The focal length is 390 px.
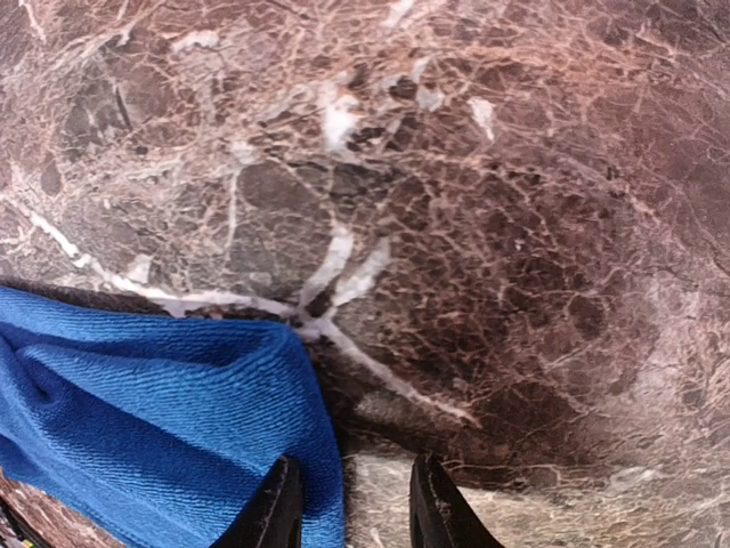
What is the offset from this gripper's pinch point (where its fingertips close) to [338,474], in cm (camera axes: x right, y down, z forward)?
(-0.5, 0.3, 0.4)

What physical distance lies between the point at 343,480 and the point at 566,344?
0.073m

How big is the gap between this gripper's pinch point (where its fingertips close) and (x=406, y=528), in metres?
0.032

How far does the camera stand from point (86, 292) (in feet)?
0.389

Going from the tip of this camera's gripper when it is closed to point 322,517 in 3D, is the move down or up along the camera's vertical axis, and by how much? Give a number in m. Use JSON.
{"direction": "down", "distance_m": 0.020}

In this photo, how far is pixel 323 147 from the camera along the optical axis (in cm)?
8.2

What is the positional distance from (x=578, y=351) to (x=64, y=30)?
191mm

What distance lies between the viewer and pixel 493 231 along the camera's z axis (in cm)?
7.7

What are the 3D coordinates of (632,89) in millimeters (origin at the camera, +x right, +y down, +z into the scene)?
(57, -38, 60)

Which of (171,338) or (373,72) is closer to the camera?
(373,72)

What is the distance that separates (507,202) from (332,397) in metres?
0.064

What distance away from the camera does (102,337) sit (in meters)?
0.115

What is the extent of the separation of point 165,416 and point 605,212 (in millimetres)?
133

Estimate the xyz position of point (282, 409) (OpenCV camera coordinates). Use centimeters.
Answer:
(-1.8, 3.4, 9.5)

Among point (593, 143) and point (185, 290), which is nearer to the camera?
point (593, 143)

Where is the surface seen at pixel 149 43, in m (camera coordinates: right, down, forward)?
(-0.059, -0.066, 0.088)

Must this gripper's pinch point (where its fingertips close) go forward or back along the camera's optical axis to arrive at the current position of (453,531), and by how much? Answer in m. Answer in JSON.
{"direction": "back", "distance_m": 0.034}

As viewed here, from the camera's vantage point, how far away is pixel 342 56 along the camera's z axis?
0.076 metres

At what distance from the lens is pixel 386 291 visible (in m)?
0.086

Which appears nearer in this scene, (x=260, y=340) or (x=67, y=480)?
(x=260, y=340)

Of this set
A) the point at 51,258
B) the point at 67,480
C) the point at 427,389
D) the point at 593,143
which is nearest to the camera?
the point at 593,143

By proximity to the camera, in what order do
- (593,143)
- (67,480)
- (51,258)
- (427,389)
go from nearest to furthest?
1. (593,143)
2. (427,389)
3. (51,258)
4. (67,480)

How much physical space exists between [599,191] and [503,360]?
0.139 feet

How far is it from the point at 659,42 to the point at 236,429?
143 mm

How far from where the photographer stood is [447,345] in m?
0.085

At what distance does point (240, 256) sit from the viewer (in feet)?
0.312

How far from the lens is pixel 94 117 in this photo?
10.0 centimetres
